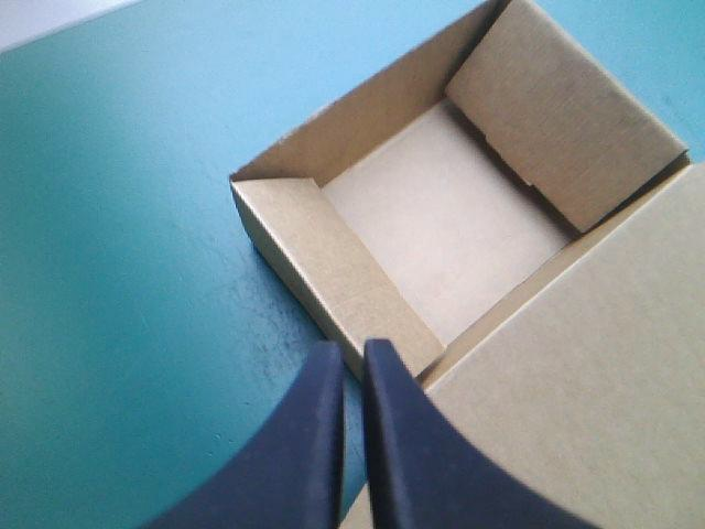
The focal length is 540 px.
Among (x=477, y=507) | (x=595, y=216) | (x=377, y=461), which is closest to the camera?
(x=477, y=507)

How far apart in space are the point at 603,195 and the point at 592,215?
0.81 inches

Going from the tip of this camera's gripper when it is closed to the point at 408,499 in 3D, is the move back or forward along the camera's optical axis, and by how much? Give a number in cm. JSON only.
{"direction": "back", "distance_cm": 5.7}

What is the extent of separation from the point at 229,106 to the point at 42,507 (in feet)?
1.104

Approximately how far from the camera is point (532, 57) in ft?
1.241

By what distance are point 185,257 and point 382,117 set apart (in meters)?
0.191

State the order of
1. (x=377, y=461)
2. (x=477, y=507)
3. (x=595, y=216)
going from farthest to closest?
1. (x=595, y=216)
2. (x=377, y=461)
3. (x=477, y=507)

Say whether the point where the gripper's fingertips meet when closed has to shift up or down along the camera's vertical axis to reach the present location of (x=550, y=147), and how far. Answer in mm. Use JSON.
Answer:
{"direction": "up", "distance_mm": 98}

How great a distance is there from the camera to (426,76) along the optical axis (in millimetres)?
402

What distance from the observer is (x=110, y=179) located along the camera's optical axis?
46.2cm

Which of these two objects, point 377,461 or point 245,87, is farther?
point 245,87

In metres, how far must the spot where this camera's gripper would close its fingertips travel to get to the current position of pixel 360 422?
0.305

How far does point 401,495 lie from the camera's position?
6.4 cm

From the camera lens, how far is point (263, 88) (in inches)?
19.45

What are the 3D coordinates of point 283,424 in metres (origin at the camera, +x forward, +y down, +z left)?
(0.083, 0.028, 0.010)

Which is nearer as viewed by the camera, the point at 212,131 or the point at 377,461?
the point at 377,461

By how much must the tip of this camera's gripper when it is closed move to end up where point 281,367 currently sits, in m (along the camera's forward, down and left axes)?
(0.285, 0.065, 0.051)

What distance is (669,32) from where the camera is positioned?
0.544 meters

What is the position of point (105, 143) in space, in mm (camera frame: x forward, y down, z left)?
(474, -81, 210)

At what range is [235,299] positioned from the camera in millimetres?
424

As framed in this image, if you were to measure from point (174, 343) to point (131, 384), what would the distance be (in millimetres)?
40

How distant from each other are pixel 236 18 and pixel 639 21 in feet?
1.308

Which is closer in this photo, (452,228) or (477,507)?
(477,507)

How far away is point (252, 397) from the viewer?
39.7cm

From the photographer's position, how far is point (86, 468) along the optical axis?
14.87 inches

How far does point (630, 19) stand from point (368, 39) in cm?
26.7

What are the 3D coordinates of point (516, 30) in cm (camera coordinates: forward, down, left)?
(37.7, -14.2, -11.5)
